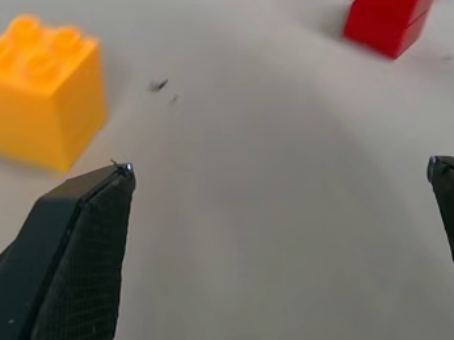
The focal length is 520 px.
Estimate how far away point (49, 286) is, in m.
0.06
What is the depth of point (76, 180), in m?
0.09
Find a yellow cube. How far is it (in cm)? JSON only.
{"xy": [34, 82], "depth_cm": 16.2}
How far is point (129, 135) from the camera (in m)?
0.20
